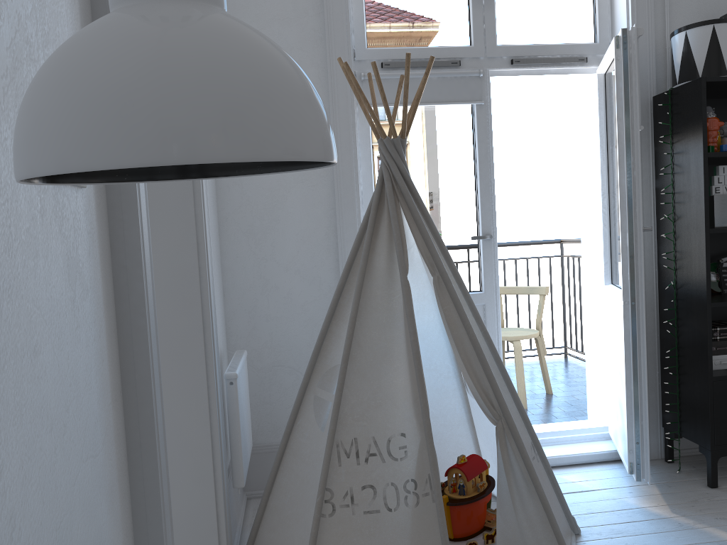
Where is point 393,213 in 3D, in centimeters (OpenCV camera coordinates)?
(10, -21, 203)

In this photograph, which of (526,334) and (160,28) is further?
(526,334)

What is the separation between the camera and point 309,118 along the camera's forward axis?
37cm

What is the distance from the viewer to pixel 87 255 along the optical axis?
37.0 inches

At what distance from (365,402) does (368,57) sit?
1.66m

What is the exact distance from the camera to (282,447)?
2126mm

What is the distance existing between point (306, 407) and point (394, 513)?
483 millimetres

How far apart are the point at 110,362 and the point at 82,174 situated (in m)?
0.63

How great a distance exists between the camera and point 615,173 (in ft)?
9.11

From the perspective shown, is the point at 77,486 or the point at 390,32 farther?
the point at 390,32

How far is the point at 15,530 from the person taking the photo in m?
0.65

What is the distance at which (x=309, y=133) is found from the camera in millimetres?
365

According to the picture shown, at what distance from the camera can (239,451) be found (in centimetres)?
212

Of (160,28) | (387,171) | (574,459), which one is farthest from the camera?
(574,459)

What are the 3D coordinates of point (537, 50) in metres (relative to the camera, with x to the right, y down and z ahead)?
(0.81, -1.07, 2.95)

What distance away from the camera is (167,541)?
3.70ft

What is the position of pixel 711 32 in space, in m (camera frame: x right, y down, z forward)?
(1.41, -0.99, 2.56)

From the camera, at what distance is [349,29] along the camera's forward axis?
8.84ft

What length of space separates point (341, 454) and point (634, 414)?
4.28 ft

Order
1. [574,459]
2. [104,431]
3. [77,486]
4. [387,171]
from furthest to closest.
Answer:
1. [574,459]
2. [387,171]
3. [104,431]
4. [77,486]

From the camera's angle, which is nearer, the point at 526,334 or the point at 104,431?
the point at 104,431

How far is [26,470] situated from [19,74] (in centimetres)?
45

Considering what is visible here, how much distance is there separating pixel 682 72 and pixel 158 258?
7.37 feet
